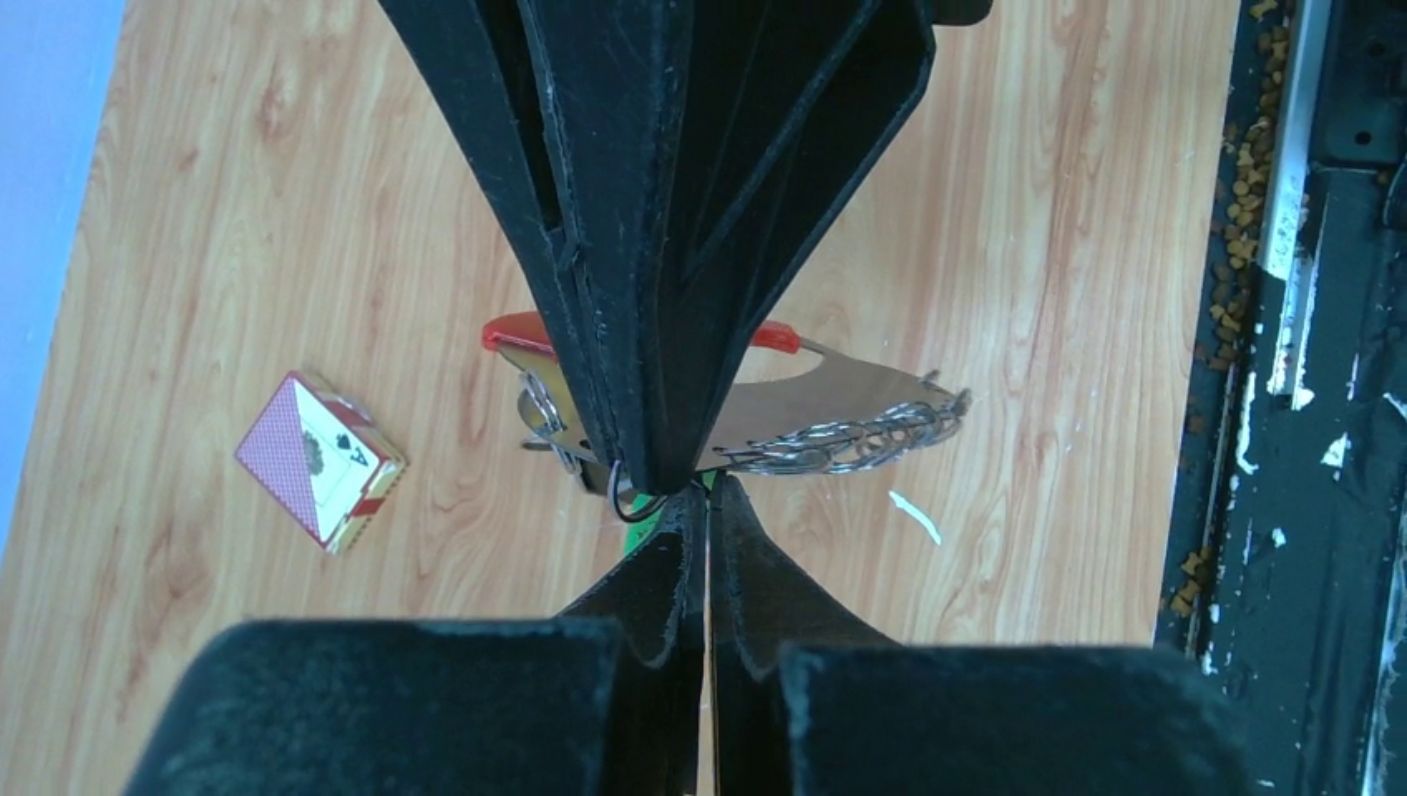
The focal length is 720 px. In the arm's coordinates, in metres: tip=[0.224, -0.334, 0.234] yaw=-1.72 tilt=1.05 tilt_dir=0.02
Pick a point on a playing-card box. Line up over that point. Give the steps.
Playing-card box: pixel (314, 451)
Spot straight below the gripper: (709, 488)
Error right in the image ≈ -0.296 m
Error up in the image ≈ 0.023 m
Image right, in the arm's axes = (cos(yaw), sin(yaw)) = (cos(-1.72), sin(-1.72)) = (-0.149, -0.989)
Image up, in the arm's axes = (-sin(yaw), cos(yaw)) = (0.989, -0.149)
Move = error right × image right + error up × image up = -0.296 × (-0.149, -0.989) + 0.023 × (0.989, -0.149) = (0.067, 0.289) m
New position = tip + move = (0.224, -0.334) + (0.067, 0.289) = (0.291, -0.045) m
Distance to move = √(0.067² + 0.289²) = 0.297 m
Lined up before the move (within 0.02 m)? 0.297 ≥ 0.02, so no
